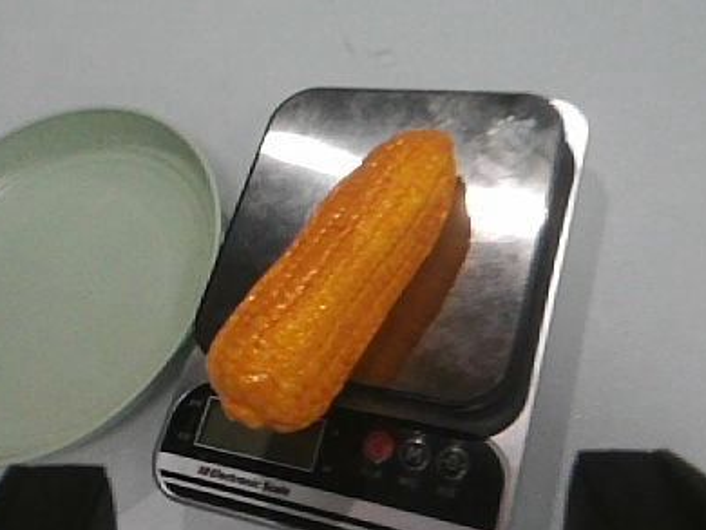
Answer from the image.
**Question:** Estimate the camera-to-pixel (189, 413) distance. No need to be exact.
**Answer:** 37 cm.

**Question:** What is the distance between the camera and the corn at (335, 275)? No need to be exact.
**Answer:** 32 cm.

